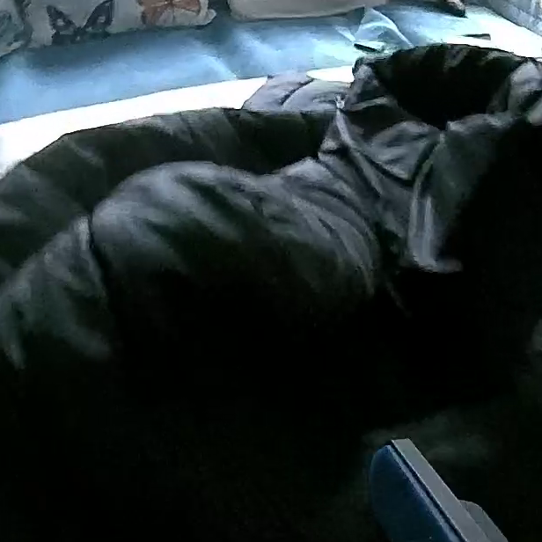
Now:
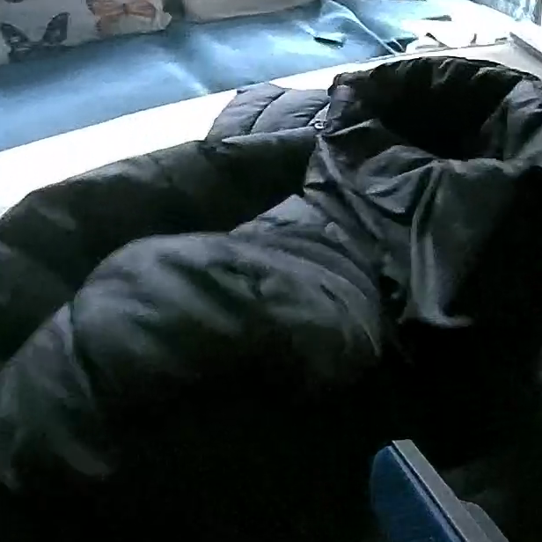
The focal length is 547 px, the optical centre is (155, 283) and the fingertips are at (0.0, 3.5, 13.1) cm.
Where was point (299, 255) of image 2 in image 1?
[305, 199]
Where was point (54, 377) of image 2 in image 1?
[68, 267]
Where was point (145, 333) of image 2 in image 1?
[154, 232]
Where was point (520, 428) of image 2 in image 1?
[508, 390]
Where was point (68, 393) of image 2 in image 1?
[78, 281]
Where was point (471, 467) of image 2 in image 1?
[453, 413]
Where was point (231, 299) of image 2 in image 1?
[234, 211]
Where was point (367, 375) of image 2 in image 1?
[359, 310]
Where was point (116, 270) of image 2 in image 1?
[134, 186]
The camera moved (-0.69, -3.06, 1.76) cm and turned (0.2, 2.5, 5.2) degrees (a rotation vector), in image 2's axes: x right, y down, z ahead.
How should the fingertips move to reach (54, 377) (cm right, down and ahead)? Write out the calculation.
In image 1: (68, 267)
Lens distortion: small
With the camera's turn undone = (68, 267) rotated by (-0.2, -2.5, -5.2) degrees = (42, 278)
Disparity in y = 278 - 377 = -99 px
Pixels from centre = 278 - 283 = -5 px
Depth = (focal length × move down - pixels from centre × move ahead) / disparity = (547 × (-3.06) - (-5) × 1.76) / (-99) = (-1673.82 - (-8.8)) / (-99) = -1665.02 / (-99) = 16.8 cm
Right of the camera = (x - centre x) × depth / focal length = (54 - 155) × 16.8 / 547 = -3.1 cm
Down from the camera = (y - centre y) × depth / focal length = (377 - 283) × 16.8 / 547 = 2.9 cm
Offset = (right, down, depth) - fingertips = (-3.1, 2.9, 16.8) - (0.0, 3.5, 13.1) = (-3.1, -0.6, 3.7) cm
Would the fingertips close on that exact spot? no
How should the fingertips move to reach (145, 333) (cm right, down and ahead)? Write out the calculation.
In image 1: (154, 232)
Lens distortion: small
With the camera's turn undone = (154, 232) rotated by (-0.2, -2.5, -5.2) degrees = (126, 235)
Disparity in y = 235 - 333 = -98 px
Pixels from centre = 235 - 283 = -48 px
Depth = (focal length × move down - pixels from centre × move ahead) / disparity = (547 × (-3.06) - (-48) × 1.76) / (-98) = (-1673.82 - (-84.48)) / (-98) = -1589.34 / (-98) = 16.2 cm
Right of the camera = (x - centre x) × depth / focal length = (145 - 155) × 16.2 / 547 = -0.3 cm
Down from the camera = (y - centre y) × depth / focal length = (333 - 283) × 16.2 / 547 = 1.5 cm
Offset = (right, down, depth) - fingertips = (-0.3, 1.5, 16.2) - (0.0, 3.5, 13.1) = (-0.3, -2.0, 3.1) cm
Would the fingertips close on that exact spot? no
